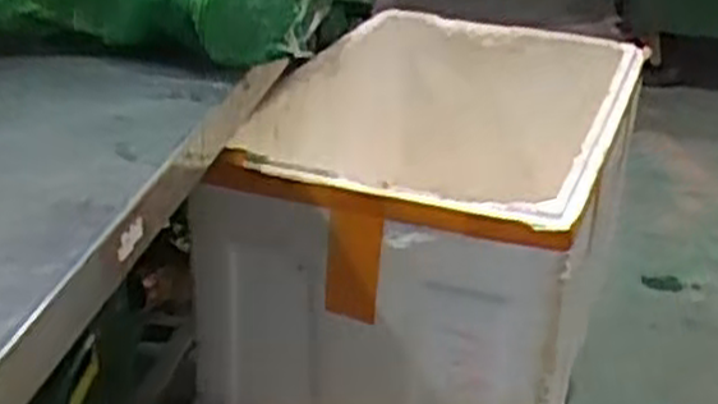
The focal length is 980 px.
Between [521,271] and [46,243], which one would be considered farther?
[521,271]

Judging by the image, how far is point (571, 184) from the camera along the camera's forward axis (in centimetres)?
108.4

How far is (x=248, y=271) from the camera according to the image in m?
1.160

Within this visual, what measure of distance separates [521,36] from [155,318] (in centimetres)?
75.1

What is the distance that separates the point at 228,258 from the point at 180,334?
1.832 feet

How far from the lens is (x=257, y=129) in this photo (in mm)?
1131

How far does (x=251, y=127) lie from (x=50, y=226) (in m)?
0.445

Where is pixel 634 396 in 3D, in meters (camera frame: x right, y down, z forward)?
(0.516, 0.365, 1.805)

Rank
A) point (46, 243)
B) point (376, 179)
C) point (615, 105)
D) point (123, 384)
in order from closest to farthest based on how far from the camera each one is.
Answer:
point (46, 243)
point (615, 105)
point (123, 384)
point (376, 179)

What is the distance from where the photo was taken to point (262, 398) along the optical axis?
3.621 feet

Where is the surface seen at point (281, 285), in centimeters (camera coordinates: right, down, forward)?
(-9.1, 9.9, 117.3)

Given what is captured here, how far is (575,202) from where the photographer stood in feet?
3.461

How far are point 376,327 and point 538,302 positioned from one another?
18.1 cm

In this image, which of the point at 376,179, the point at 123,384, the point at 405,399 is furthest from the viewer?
the point at 376,179

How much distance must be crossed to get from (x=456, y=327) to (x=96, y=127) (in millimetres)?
425

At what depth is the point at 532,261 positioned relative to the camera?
98.8 centimetres

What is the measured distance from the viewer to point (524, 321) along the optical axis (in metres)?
1.010

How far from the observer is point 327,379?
108.6 centimetres

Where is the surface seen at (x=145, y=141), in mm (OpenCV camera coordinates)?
(-176, -50, 825)

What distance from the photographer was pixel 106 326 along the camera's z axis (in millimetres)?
1538

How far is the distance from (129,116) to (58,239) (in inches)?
8.12

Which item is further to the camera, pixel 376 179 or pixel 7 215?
pixel 376 179

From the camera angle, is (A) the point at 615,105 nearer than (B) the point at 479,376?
No
